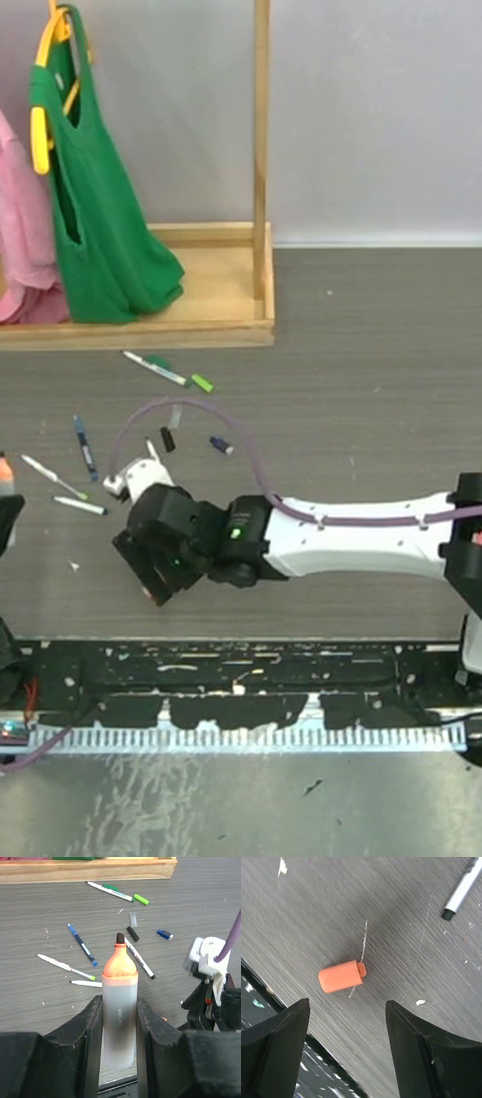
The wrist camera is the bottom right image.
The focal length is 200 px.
Counting only the direction the gripper points, the black strip at column 243, row 964 is ahead of the jaw tips by seven centimetres.
The off-center distance of the black strip at column 243, row 964 from the gripper centerline is twelve centimetres to the left.
The z-distance from the camera to the orange cap at column 341, row 977 is nineteen centimetres.
